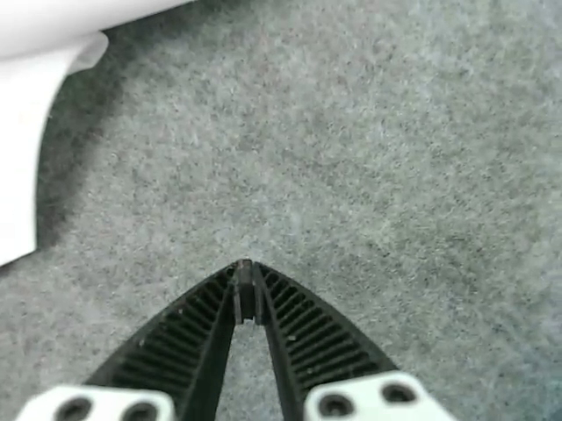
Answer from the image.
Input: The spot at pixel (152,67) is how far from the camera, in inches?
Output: 5.5 in
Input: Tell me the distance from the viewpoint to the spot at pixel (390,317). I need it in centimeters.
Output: 14.8 cm
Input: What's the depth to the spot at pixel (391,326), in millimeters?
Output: 149 mm
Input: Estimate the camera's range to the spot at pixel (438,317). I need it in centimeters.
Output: 14.9 cm
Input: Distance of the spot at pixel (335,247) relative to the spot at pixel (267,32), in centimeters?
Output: 8.0 cm
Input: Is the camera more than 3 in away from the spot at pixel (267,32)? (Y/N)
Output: Y
